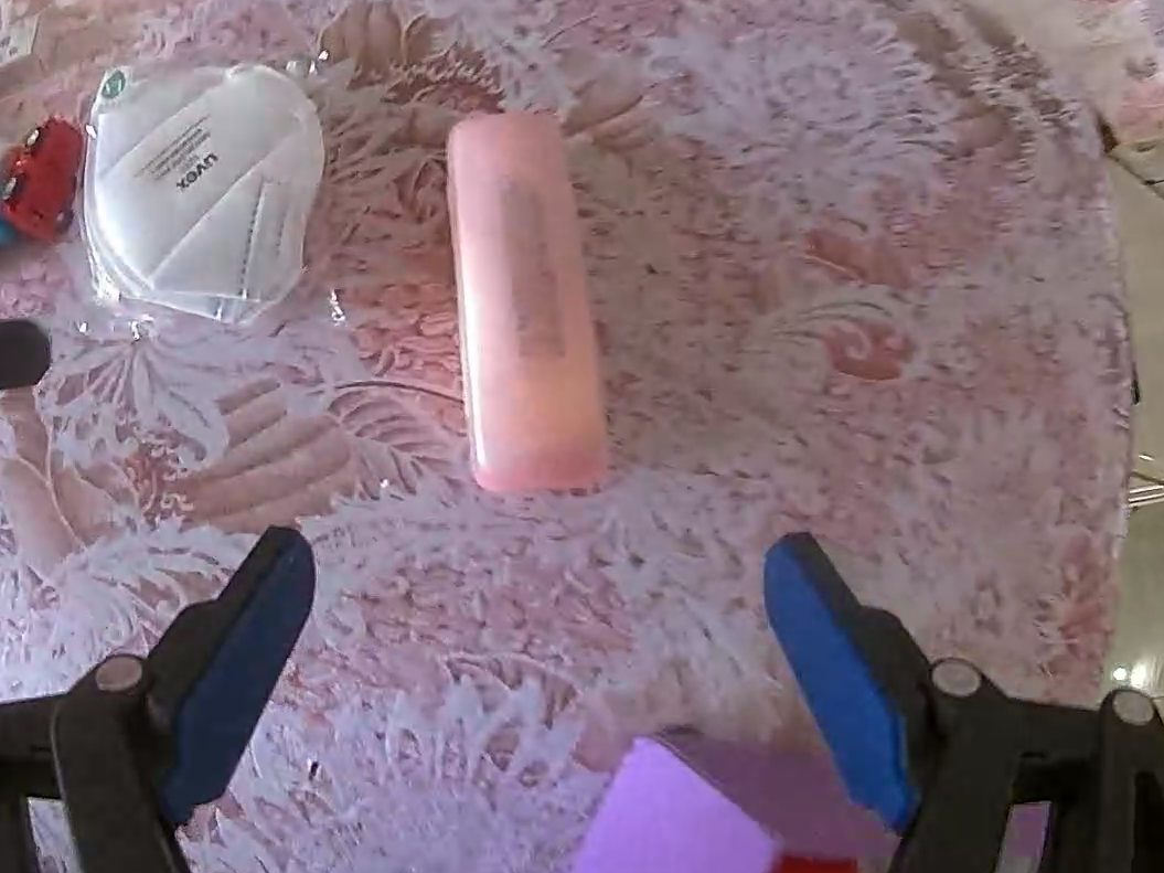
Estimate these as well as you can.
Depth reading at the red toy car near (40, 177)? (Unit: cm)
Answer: About 21.8cm.
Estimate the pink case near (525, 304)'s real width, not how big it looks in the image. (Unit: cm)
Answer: Just about 4.3cm.
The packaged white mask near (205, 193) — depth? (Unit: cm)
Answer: 22.0cm, roughly.
